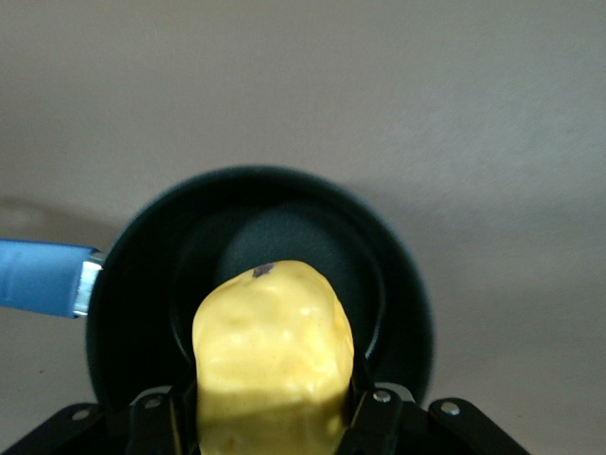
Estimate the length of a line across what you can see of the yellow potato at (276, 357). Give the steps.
Physical span ≈ 5.5 cm
Edge pixels: (194, 357), (353, 357)
Span in pixels = 353 − 194 = 159 px
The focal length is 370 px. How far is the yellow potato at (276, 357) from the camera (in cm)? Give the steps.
Distance from the camera = focal length × physical span ÷ span in pixels = 370 × 5.5 ÷ 159 = 12.8 cm
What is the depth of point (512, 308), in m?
0.253
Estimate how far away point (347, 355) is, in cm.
12.9
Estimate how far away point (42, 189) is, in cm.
26.5
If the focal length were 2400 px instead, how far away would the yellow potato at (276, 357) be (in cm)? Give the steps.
Distance from the camera = focal length × physical span ÷ span in pixels = 2400 × 5.5 ÷ 159 = 83.0 cm
